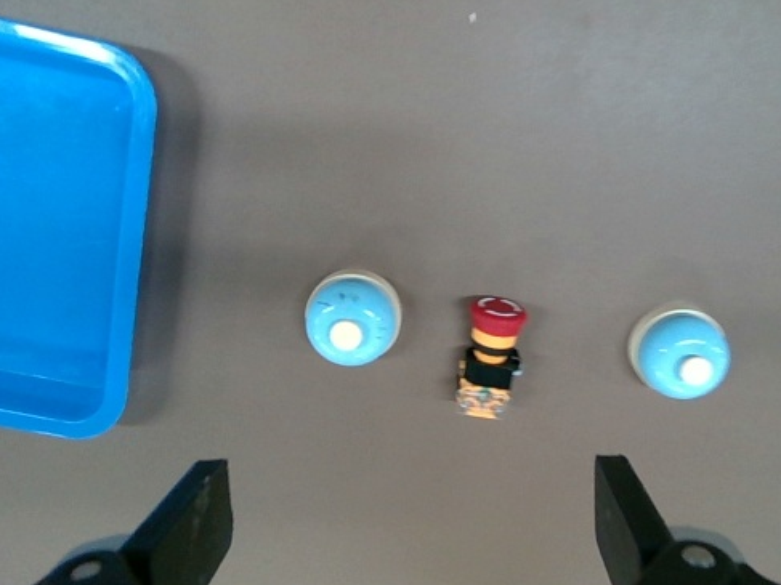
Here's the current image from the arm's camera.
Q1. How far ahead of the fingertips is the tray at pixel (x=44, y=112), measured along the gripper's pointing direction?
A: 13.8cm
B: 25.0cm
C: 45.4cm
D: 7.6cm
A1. B

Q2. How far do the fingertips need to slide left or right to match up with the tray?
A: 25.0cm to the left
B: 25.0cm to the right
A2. A

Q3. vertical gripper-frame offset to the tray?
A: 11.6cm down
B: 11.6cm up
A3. B

